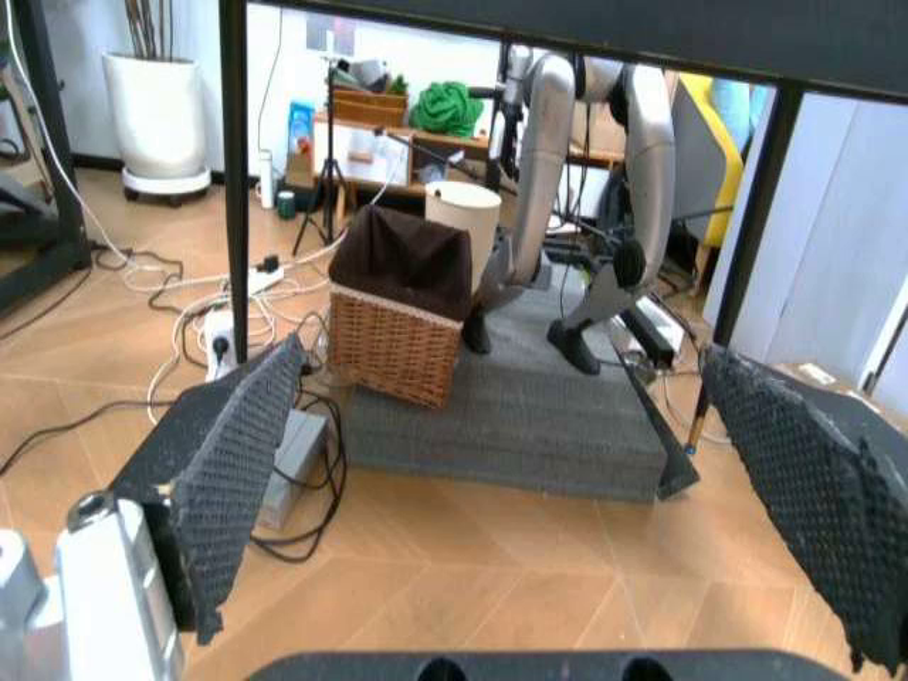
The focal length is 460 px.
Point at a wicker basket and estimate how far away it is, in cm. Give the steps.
Location: (389, 346)
Endpoints: (331, 329), (453, 366)
Apparent size = √((453 - 331)² + (366 - 329)²) = 127 px
Actual size ≈ 28.7 cm
Distance = focal length · actual size / apparent size = 460 · 28.7 / 127 = 104.0 cm
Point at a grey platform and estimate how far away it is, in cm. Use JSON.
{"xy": [525, 422], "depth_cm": 111.4}
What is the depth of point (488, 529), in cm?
100.6
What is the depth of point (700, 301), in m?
2.152
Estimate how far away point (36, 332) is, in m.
1.329
